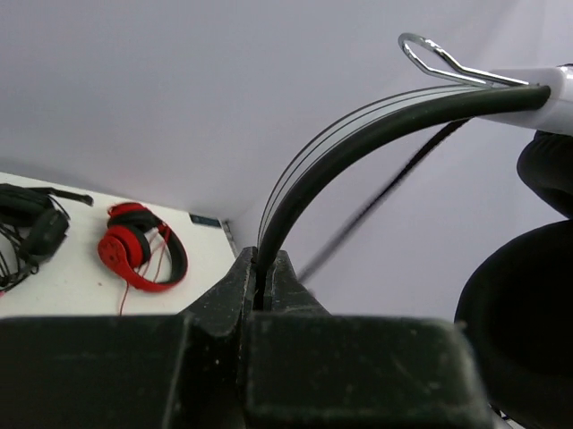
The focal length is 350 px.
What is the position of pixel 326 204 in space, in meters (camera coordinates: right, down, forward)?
(0.119, -0.035, 0.902)

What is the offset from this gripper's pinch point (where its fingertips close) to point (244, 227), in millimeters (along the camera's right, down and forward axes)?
(-98, 12, 893)

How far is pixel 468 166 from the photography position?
0.726m

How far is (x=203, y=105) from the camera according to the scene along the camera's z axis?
667 millimetres

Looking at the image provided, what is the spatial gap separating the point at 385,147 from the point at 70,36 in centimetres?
65.1

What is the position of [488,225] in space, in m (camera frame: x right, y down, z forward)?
(0.414, 0.015, 0.691)

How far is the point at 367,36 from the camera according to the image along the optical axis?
693 millimetres

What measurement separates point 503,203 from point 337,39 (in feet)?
1.491

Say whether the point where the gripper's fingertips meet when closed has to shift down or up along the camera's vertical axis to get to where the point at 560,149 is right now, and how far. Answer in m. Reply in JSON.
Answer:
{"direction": "up", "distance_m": 0.041}

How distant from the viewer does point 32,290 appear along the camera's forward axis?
20.55 inches

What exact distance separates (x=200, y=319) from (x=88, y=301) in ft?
1.956

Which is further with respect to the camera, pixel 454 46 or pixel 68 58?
pixel 454 46

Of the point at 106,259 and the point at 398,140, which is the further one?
the point at 398,140

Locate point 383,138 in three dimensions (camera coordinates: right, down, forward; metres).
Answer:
(0.029, -0.023, 0.099)

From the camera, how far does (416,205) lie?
775 mm

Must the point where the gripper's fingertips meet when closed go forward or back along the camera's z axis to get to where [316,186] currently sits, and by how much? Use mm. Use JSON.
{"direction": "back", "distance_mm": 43}

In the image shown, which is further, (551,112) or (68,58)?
(68,58)

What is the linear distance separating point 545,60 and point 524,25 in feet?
0.294

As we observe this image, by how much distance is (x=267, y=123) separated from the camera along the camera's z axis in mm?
781

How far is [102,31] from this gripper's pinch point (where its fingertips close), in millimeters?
503

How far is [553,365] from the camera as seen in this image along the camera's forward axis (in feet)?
0.438

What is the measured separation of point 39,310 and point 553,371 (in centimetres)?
60.1

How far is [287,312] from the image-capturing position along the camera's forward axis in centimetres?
8.1

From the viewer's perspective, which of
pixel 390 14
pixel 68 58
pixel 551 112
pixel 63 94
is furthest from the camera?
pixel 390 14

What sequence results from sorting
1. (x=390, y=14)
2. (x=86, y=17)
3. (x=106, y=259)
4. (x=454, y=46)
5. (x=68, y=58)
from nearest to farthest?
(x=86, y=17) → (x=68, y=58) → (x=106, y=259) → (x=390, y=14) → (x=454, y=46)

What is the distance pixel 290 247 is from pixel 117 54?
0.595 m

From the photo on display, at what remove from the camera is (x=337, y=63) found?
720 millimetres
